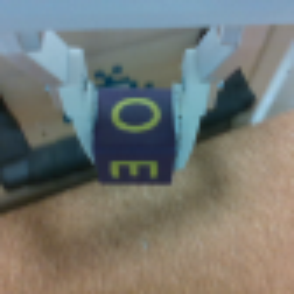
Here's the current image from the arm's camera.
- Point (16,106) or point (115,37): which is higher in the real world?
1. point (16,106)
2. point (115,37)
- 2. point (115,37)
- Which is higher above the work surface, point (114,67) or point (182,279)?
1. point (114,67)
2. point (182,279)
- 1. point (114,67)
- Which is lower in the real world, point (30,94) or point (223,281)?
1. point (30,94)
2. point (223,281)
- 2. point (223,281)
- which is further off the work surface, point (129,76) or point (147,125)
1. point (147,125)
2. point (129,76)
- 1. point (147,125)
